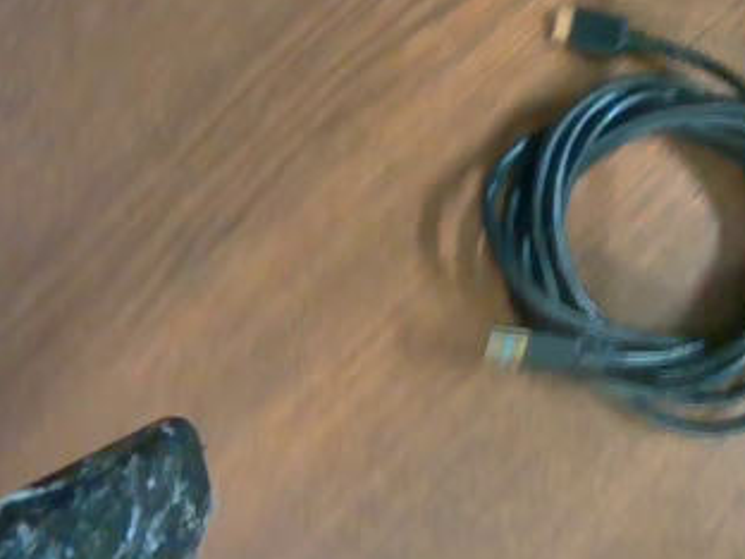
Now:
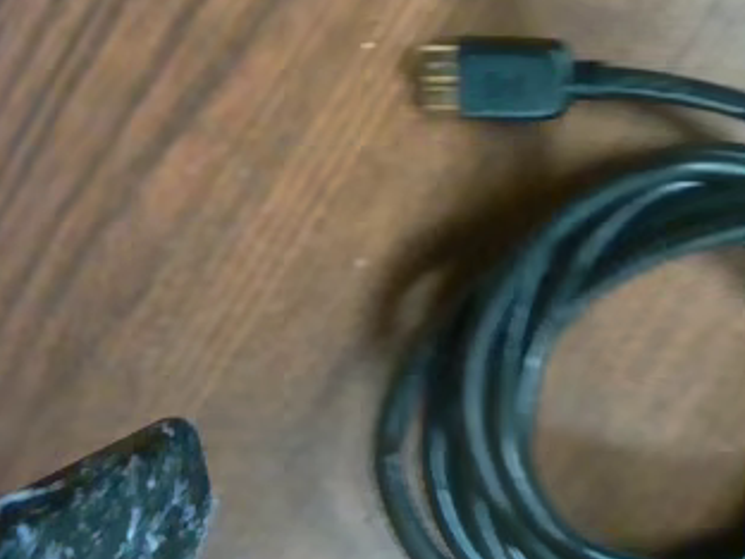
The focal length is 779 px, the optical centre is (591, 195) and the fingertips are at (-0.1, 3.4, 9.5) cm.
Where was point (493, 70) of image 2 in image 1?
[589, 24]
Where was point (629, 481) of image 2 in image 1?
[613, 281]
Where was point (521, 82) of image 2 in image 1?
[600, 36]
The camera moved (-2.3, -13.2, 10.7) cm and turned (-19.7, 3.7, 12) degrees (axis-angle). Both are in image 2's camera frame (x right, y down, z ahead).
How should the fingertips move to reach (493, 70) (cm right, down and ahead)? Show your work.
Match in image 1: (589, 24)
Lens distortion: small
Without the rotation = (589, 24) rotated by (19.7, -3.7, -12) degrees = (462, -282)
Disparity in y = -282 − 70 = -352 px
Pixels from centre = -282 − 195 = -477 px
Depth = (focal length × move down − pixels from centre × move ahead) / disparity = (779 × (-13.2) − (-477) × 10.7) / (-352) = (-10282.8 − (-5103.9)) / (-352) = -5178.9 / (-352) = 14.7 cm
Right of the camera = (x − centre x) × depth / focal length = (493 − 591) × 14.7 / 779 = -1.8 cm
Down from the camera = (y − centre y) × depth / focal length = (70 − 195) × 14.7 / 779 = -2.4 cm
Offset = (right, down, depth) − fingertips = (-1.8, -2.4, 14.7) − (-0.1, 3.4, 9.5) = (-1.7, -5.8, 5.2) cm
Between the fingers? no
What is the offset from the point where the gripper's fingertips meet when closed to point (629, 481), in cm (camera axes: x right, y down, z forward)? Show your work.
Match in image 1: (613, 281)
Lens distortion: small
Without the rotation = (613, 281) rotated by (19.7, -3.7, -12) degrees = (552, 10)
Disparity in y = 10 − 481 = -471 px
Pixels from centre = 10 − 195 = -185 px
Depth = (focal length × move down − pixels from centre × move ahead) / disparity = (779 × (-13.2) − (-185) × 10.7) / (-471) = (-10282.8 − (-1979.5)) / (-471) = -8303.3 / (-471) = 17.6 cm
Right of the camera = (x − centre x) × depth / focal length = (629 − 591) × 17.6 / 779 = 0.9 cm
Down from the camera = (y − centre y) × depth / focal length = (481 − 195) × 17.6 / 779 = 6.5 cm
Offset = (right, down, depth) − fingertips = (0.9, 6.5, 17.6) − (-0.1, 3.4, 9.5) = (1.0, 3.1, 8.1) cm
Between the fingers? no
